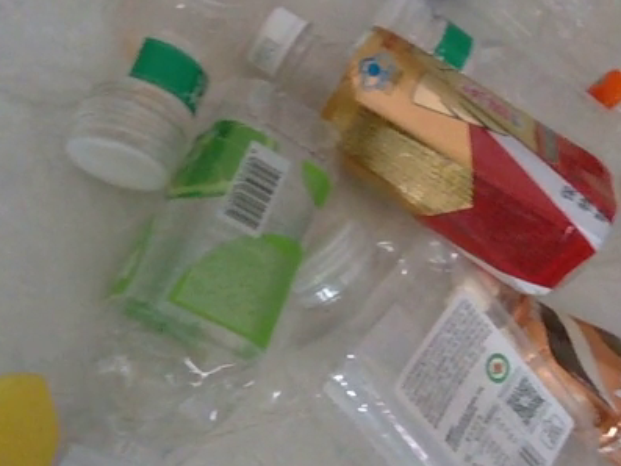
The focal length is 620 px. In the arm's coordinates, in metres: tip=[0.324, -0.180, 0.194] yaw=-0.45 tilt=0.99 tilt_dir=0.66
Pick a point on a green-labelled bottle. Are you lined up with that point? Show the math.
Green-labelled bottle: pixel (221, 236)
Spot straight below the gripper: (117, 419)
Gap right in the image ≈ 0.020 m
Gap up in the image ≈ 0.058 m
Image right, in the arm's axes = (cos(yaw), sin(yaw)) = (cos(-0.45), sin(-0.45)) = (0.900, -0.435)
Image up, in the arm's axes = (-sin(yaw), cos(yaw)) = (0.435, 0.900)
Move = gap right × image right + gap up × image up = 0.020 × (0.900, -0.435) + 0.058 × (0.435, 0.900) = (0.043, 0.044) m
New position = tip + move = (0.324, -0.180) + (0.043, 0.044) = (0.367, -0.136) m
Distance to move = √(0.043² + 0.044²) = 0.062 m
Lined up (within 0.02 m)? 0.062 ≥ 0.02, so no
